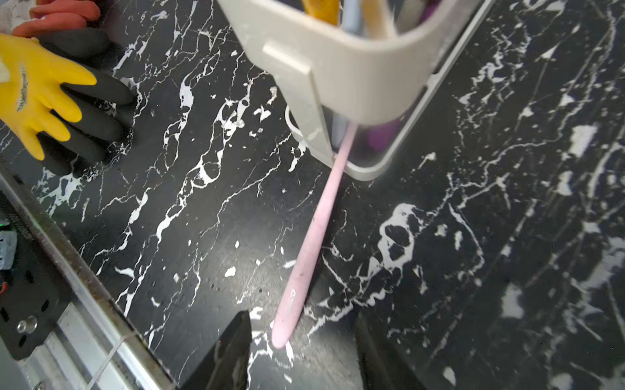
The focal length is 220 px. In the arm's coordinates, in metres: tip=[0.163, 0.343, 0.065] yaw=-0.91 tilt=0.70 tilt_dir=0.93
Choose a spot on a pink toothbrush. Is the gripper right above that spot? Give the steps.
Pink toothbrush: at (294, 297)
Spot straight below the gripper: (322, 295)
Error right in the picture ≈ -0.018 m
Error up in the picture ≈ -0.001 m
Picture right, in the arm's axes = (cos(yaw), sin(yaw)) = (cos(-0.91), sin(-0.91)) = (0.614, -0.790)
Picture up, in the arm's axes = (-sin(yaw), cos(yaw)) = (0.790, 0.614)
Move = error right × picture right + error up × picture up = -0.018 × (0.614, -0.790) + (-0.001) × (0.790, 0.614) = (-0.012, 0.014) m
Target = tip + move = (0.163, 0.343) + (-0.012, 0.014) = (0.151, 0.357) m
Distance to move = √((-0.012)² + 0.014²) = 0.018 m
Lined up (within 0.02 m)? 0.018 < 0.02, so yes
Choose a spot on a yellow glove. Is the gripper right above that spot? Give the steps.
Yellow glove: at (42, 107)
Spot straight below the gripper: (322, 295)
Error right in the picture ≈ -0.246 m
Error up in the picture ≈ 0.143 m
Picture right, in the arm's axes = (cos(yaw), sin(yaw)) = (cos(-0.91), sin(-0.91)) = (0.614, -0.790)
Picture up, in the arm's axes = (-sin(yaw), cos(yaw)) = (0.790, 0.614)
Move = error right × picture right + error up × picture up = -0.246 × (0.614, -0.790) + 0.143 × (0.790, 0.614) = (-0.038, 0.282) m
Target = tip + move = (0.163, 0.343) + (-0.038, 0.282) = (0.125, 0.625) m
Distance to move = √((-0.038)² + 0.282²) = 0.285 m
Lined up (within 0.02 m)? 0.285 ≥ 0.02, so no
